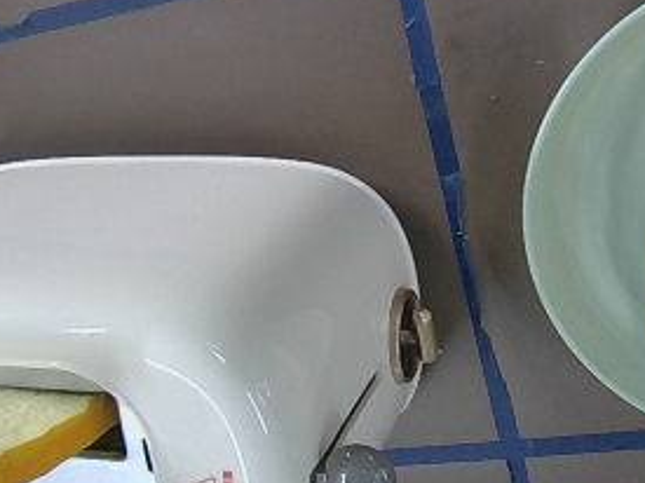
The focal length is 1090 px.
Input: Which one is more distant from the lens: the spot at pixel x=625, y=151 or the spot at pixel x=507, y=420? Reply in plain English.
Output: From the camera's viewpoint, the farther of the spot at pixel x=625, y=151 and the spot at pixel x=507, y=420 is the spot at pixel x=507, y=420.
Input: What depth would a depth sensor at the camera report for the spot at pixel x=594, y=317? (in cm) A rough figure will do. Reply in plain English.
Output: The z-distance from the camera to the spot at pixel x=594, y=317 is 45 centimeters.
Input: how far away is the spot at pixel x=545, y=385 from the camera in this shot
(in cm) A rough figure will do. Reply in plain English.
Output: The camera sees the spot at pixel x=545, y=385 at a depth of 49 centimeters.
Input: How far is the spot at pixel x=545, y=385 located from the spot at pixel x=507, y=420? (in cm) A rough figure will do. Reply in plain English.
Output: The vector from the spot at pixel x=545, y=385 to the spot at pixel x=507, y=420 has a length of 3 centimeters.
